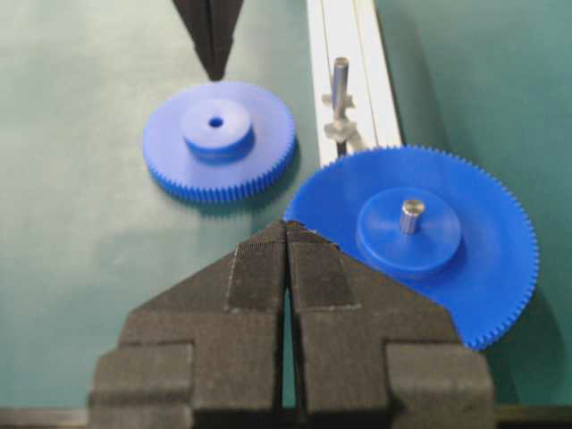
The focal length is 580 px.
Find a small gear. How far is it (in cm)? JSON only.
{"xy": [219, 142], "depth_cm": 43.5}
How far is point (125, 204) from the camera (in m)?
0.443
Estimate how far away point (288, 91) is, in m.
0.511
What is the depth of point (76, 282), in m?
0.401
